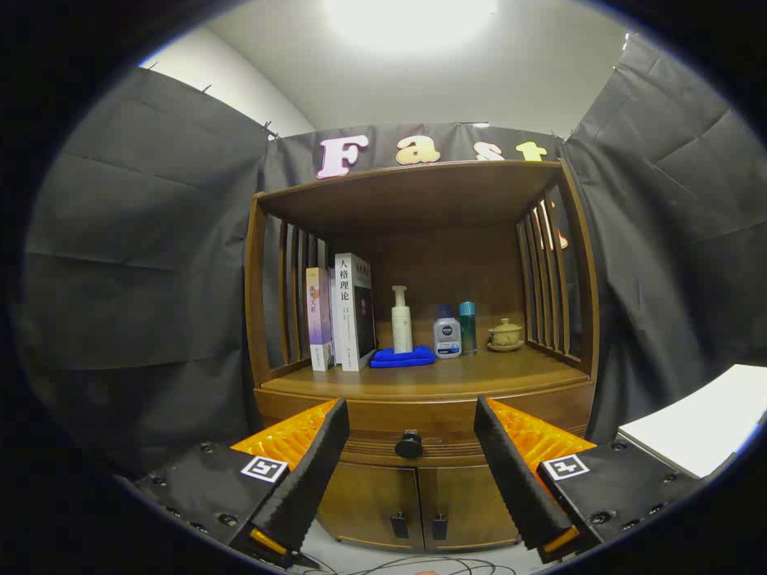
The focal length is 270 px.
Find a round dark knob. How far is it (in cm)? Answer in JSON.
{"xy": [407, 446], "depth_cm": 31.7}
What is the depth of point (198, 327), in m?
0.706
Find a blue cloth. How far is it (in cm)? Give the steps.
Position in the image: (421, 357)
Opposite edges: (372, 359), (433, 354)
Size in the image = sqrt((433 - 372)^2 + (359 - 354)^2) = 61 px
Actual size: about 12.8 cm
Depth = focal length * actual size / size in the image = 270 * 12.8 / 61 = 56.7 cm
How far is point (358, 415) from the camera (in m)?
0.351
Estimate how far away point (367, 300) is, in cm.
63.1
